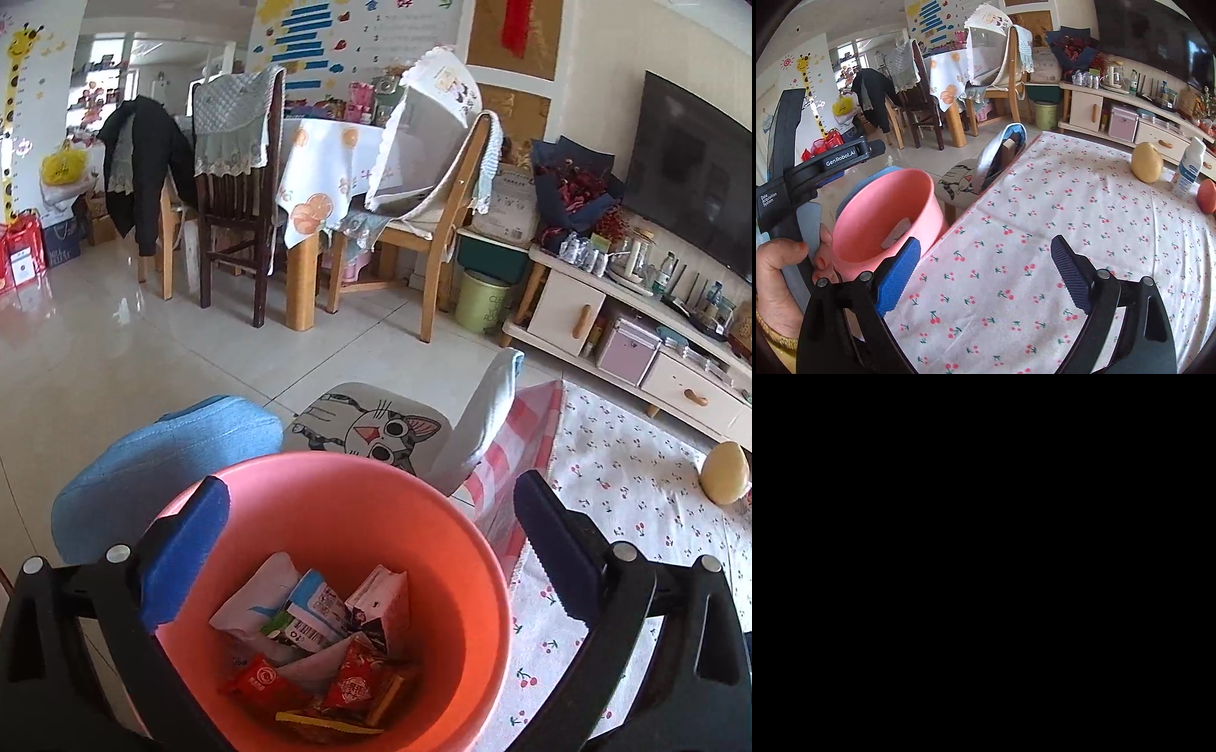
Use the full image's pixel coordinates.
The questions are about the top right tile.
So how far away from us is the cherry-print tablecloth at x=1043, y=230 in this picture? Approx. 9.2 inches
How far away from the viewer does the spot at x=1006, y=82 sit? Approx. 44.1 inches
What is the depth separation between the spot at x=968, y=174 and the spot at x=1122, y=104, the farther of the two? Approx. 9.6 inches
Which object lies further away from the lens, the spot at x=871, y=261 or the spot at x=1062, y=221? The spot at x=1062, y=221
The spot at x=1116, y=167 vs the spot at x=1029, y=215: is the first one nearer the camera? No
